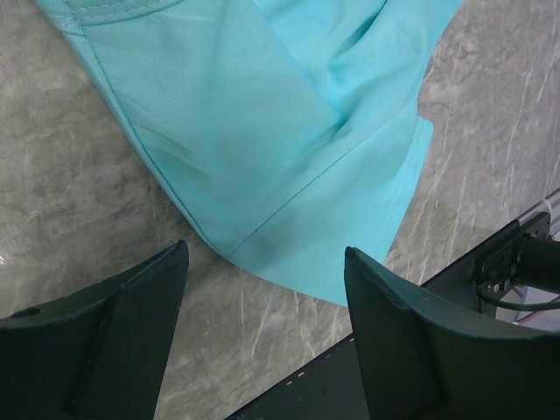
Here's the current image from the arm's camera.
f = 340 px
**Question:** What is the remaining forward travel for the fingers to reach the teal fabric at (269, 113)?
**Answer:** 7.5 centimeters from the fingertips.

**Question:** Is the teal fabric within 4 centimeters of the gripper's line of approach?
**Answer:** Yes.

